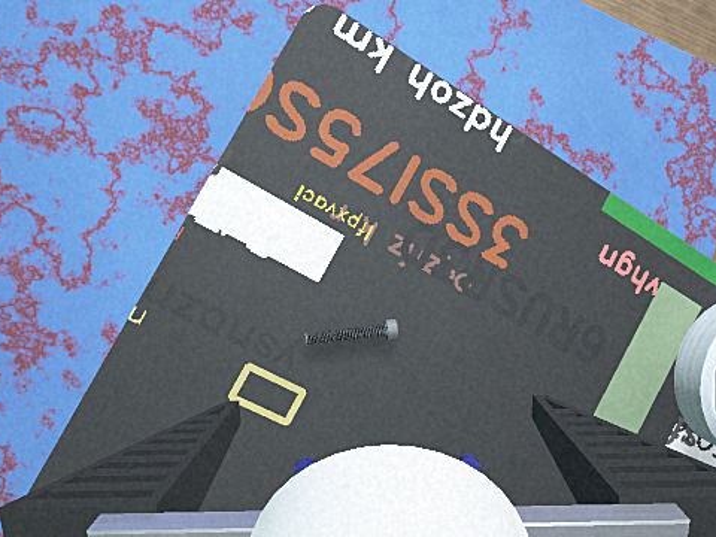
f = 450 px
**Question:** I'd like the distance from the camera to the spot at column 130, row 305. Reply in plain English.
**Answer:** 20.6 cm, roughly.

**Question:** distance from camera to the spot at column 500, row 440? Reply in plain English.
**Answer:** Looks like 23.2 cm.

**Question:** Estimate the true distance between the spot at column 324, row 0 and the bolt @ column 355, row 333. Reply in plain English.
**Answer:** ~15.6 cm

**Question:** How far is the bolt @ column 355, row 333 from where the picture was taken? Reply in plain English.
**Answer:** About 21.2 cm from the camera.

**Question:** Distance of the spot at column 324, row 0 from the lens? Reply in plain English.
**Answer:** It's about 20.9 cm away.

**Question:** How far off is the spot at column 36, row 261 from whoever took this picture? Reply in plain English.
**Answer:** Looks like 20.0 cm.

